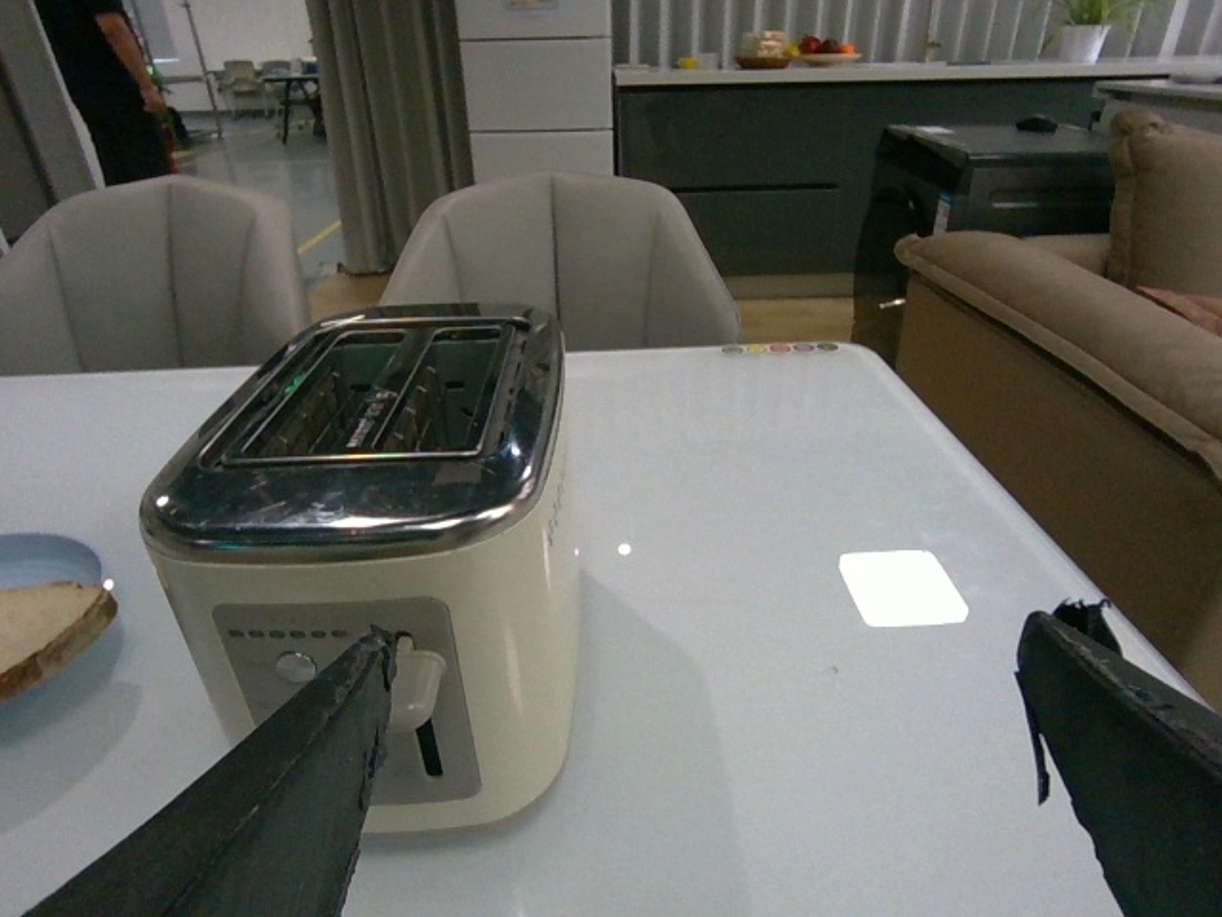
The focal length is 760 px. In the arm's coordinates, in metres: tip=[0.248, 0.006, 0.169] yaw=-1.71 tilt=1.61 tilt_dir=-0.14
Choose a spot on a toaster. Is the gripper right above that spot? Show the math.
Toaster: pixel (365, 554)
Spot straight below the gripper: below the picture
Error right in the picture ≈ -0.093 m
Error up in the picture ≈ 0.133 m
Picture right, in the arm's axes = (cos(yaw), sin(yaw)) = (cos(-1.71), sin(-1.71)) = (-0.139, -0.990)
Picture up, in the arm's axes = (-sin(yaw), cos(yaw)) = (0.990, -0.139)
Move = error right · picture right + error up · picture up = -0.093 · (-0.139, -0.990) + 0.133 · (0.990, -0.139) = (0.145, 0.074) m
New position = tip + move = (0.248, 0.006) + (0.145, 0.074) = (0.393, 0.080) m
Distance to move = √(0.145² + 0.074²) = 0.163 m
Lined up (within 0.02 m)? 0.163 ≥ 0.02, so no
